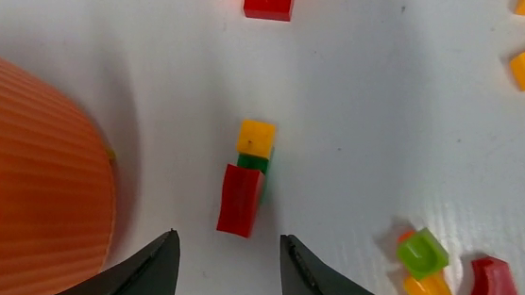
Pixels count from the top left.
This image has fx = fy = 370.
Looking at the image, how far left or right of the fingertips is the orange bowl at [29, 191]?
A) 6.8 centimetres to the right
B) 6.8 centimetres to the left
B
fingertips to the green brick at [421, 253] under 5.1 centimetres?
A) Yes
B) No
B
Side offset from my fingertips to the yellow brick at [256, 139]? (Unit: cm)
1.1 centimetres to the right.
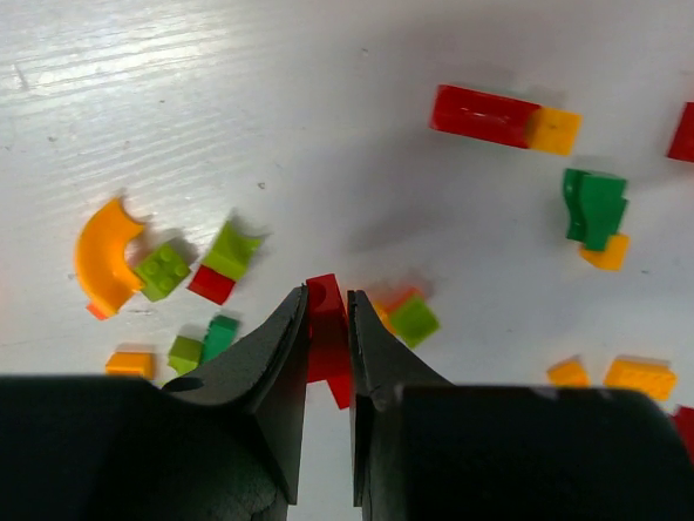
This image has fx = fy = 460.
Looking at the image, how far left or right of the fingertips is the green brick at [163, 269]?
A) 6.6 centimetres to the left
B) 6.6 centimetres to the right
A
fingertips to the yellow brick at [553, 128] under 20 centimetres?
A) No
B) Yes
B
